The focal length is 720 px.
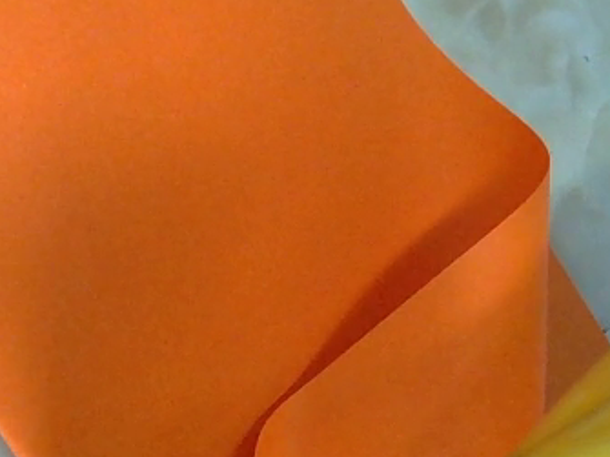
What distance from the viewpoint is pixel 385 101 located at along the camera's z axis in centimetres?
12.4

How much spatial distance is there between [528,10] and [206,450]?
0.111 m

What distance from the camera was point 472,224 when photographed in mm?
127

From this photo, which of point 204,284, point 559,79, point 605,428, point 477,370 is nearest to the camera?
point 605,428

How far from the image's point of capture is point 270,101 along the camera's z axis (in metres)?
0.113

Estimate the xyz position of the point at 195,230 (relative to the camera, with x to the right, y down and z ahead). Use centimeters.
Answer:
(-1.5, 0.0, 10.1)

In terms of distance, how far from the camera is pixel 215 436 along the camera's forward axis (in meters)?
0.095

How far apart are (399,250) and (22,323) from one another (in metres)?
0.061

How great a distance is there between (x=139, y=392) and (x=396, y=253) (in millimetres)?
48

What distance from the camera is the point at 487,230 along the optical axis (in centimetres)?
12.8

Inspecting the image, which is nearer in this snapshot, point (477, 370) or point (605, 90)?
point (477, 370)

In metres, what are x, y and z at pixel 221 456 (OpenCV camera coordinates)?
(-0.011, 0.031, 0.094)

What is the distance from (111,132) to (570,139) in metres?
0.095

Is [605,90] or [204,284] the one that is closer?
[204,284]

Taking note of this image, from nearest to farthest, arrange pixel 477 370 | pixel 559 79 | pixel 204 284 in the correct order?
1. pixel 204 284
2. pixel 477 370
3. pixel 559 79

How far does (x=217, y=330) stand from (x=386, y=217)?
0.036 meters

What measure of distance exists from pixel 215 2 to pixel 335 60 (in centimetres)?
2.2

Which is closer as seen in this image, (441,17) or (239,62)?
(239,62)

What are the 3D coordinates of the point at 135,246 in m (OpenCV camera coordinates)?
(-0.023, 0.002, 0.095)

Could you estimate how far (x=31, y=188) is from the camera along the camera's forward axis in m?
0.089

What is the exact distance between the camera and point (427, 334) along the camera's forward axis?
0.382 ft

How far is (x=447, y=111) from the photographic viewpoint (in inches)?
5.16

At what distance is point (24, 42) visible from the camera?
0.307 ft
